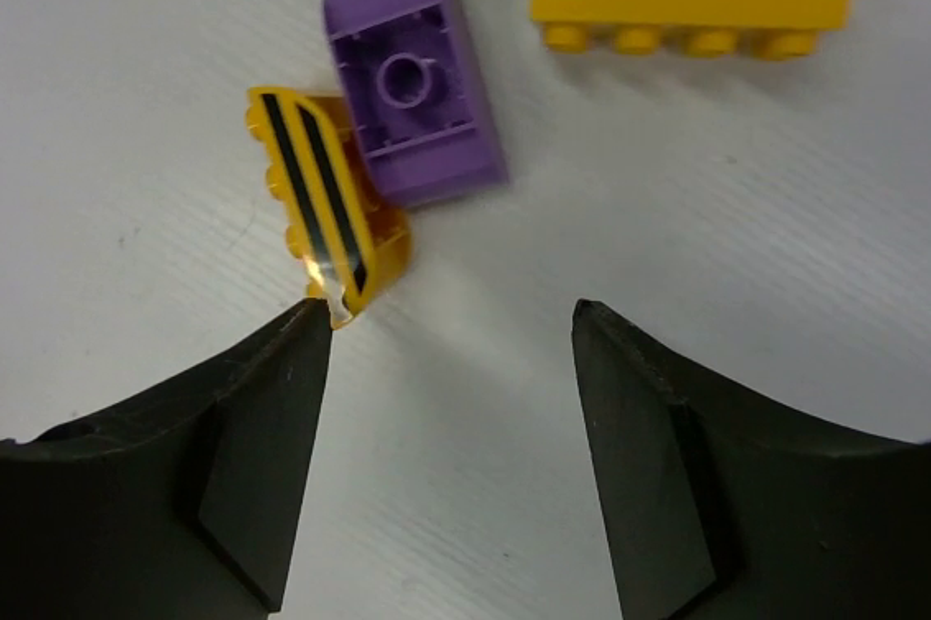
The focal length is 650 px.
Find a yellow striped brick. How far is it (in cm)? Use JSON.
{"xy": [328, 201], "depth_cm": 15.7}
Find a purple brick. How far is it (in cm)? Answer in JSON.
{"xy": [413, 102], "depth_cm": 15.7}
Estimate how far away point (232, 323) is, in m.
0.204
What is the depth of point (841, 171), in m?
0.159
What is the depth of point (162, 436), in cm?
7.2
